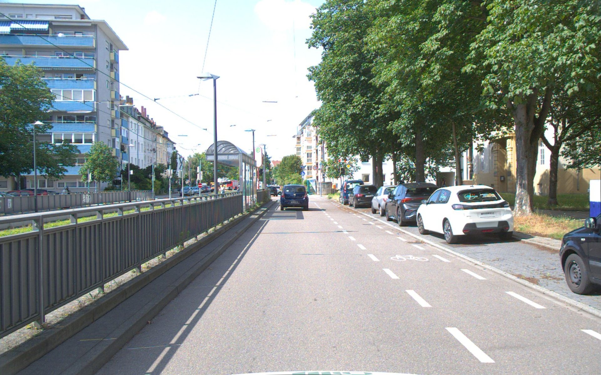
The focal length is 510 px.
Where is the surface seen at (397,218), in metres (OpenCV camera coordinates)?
(3.59, 1.27, 19.78)

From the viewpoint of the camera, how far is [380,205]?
24921 mm

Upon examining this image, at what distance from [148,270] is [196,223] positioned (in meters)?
3.87

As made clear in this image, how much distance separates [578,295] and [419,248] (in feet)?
19.0

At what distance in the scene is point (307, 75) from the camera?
106 feet

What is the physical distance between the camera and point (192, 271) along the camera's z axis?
8.39 m

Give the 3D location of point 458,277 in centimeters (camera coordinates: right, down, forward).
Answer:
(259, 152, 859)

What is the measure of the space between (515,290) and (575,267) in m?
0.89

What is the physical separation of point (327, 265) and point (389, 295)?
2704mm

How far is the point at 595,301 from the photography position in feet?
22.2

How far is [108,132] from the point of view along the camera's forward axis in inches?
2880

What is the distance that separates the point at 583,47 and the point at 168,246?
8353 millimetres

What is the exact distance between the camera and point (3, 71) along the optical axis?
42806 millimetres

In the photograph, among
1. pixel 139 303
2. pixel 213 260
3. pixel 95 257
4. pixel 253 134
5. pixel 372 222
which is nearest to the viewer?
pixel 95 257

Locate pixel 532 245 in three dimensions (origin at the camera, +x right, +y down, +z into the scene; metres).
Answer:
(5.45, 1.40, 12.14)

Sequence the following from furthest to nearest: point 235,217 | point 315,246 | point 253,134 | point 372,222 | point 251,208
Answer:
1. point 253,134
2. point 251,208
3. point 372,222
4. point 235,217
5. point 315,246

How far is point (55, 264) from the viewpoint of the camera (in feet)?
15.2

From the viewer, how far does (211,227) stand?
13476 millimetres

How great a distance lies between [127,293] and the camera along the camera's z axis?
6.21 meters

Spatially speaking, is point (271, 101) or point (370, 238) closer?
point (370, 238)

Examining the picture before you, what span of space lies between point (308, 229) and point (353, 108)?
1322cm

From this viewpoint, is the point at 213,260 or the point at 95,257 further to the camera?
the point at 213,260

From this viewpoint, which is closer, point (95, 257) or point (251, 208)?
point (95, 257)
